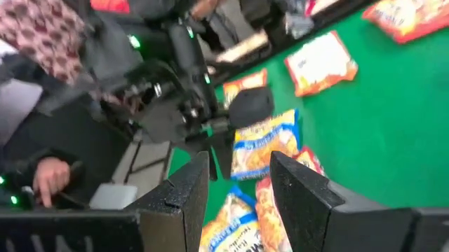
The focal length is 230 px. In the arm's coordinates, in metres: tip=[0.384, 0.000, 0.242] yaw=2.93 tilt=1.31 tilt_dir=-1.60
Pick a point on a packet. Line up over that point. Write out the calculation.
Packet: pixel (231, 233)
Spot straight below the gripper: below the image
Offset right in the image ≈ -0.131 m
Offset up in the image ≈ 0.075 m
Image right, in the arm's axes = (cos(yaw), sin(yaw)) = (cos(2.93), sin(2.93)) = (-0.978, 0.210)
Image up, in the arm's axes = (-sin(yaw), cos(yaw)) = (-0.210, -0.978)
Move = offset right × image right + offset up × image up = -0.131 × (-0.978, 0.210) + 0.075 × (-0.210, -0.978) = (0.112, -0.101) m
Goal = tip + move = (0.384, 0.000) + (0.112, -0.101) = (0.496, -0.101) m
Length of the move = √(0.112² + (-0.101)²) = 0.151 m
Lined up before the move (within 0.02 m)? 0.151 ≥ 0.02, so no
